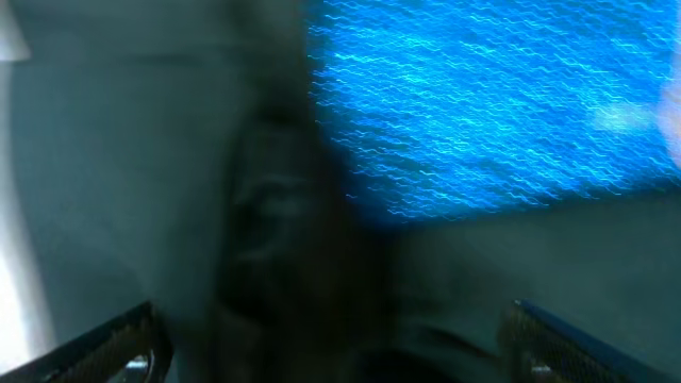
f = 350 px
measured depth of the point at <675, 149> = 16.1 cm.
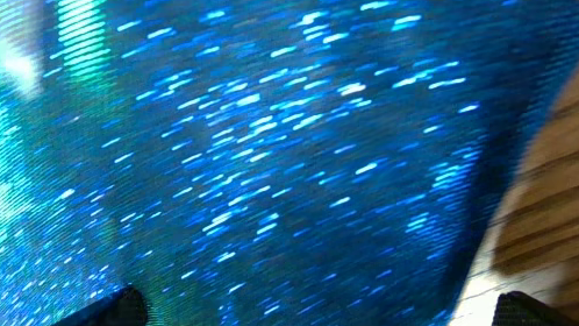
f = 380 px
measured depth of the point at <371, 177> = 9.8 cm.
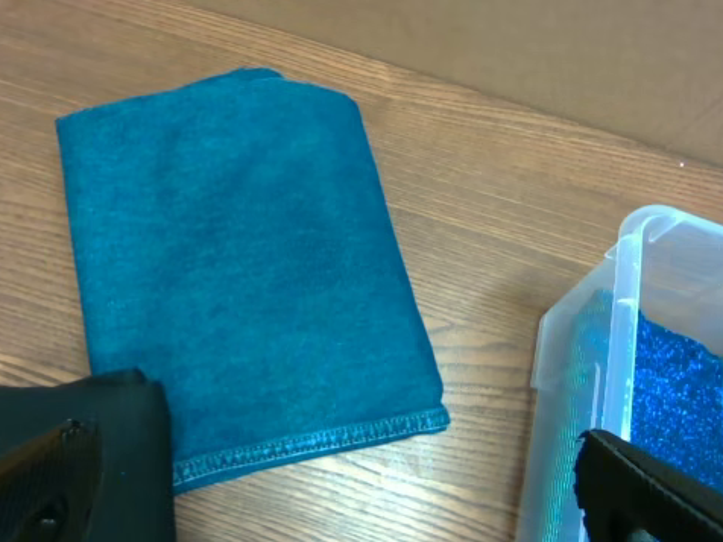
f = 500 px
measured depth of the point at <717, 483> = 32.4 cm.
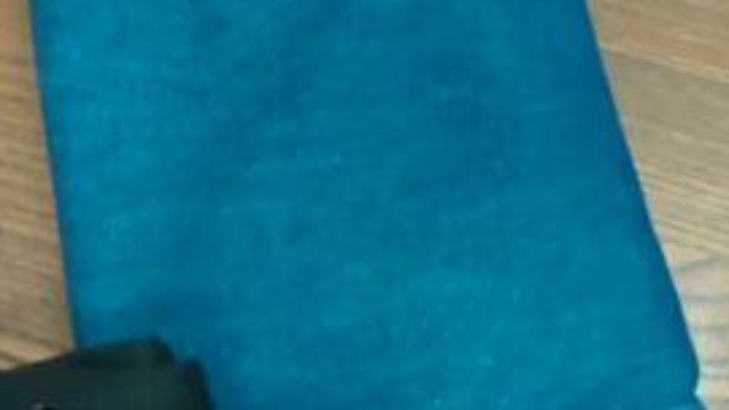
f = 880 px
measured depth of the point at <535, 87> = 34.5 cm.
